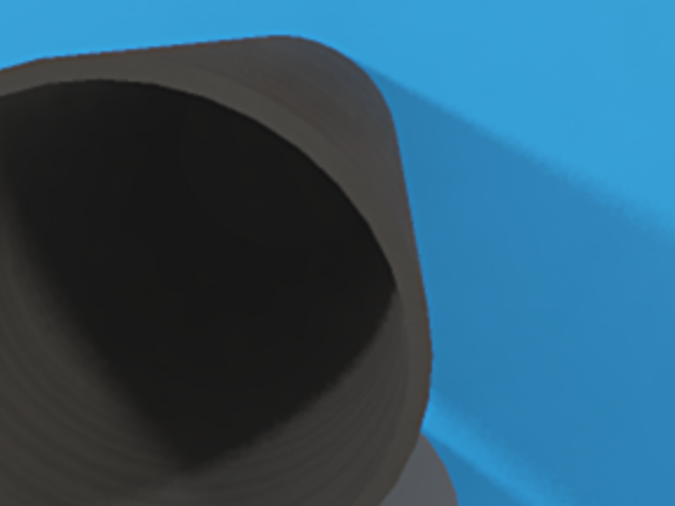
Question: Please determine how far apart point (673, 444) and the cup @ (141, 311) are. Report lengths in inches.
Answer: 5.6

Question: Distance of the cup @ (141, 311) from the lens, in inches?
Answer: 7.6

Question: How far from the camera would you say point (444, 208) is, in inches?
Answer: 9.1

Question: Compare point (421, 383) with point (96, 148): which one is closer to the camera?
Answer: point (421, 383)

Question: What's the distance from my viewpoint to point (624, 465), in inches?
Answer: 9.8

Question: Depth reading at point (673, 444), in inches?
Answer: 9.6

